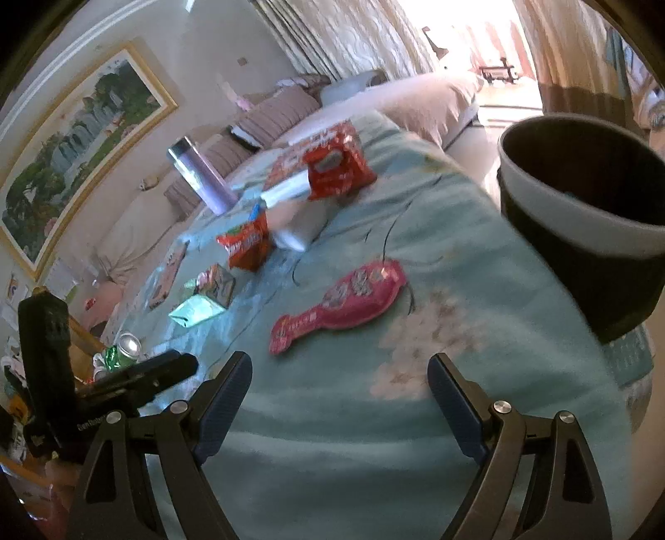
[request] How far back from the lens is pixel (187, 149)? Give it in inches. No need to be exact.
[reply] 15 inches
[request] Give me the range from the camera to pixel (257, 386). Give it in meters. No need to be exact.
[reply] 0.17 meters
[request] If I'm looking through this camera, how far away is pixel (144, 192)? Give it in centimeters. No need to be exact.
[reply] 144 centimeters
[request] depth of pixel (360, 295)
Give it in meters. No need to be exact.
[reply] 0.16 meters
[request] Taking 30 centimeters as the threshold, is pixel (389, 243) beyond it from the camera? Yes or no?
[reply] no
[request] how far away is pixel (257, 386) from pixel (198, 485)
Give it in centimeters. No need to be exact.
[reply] 13 centimeters
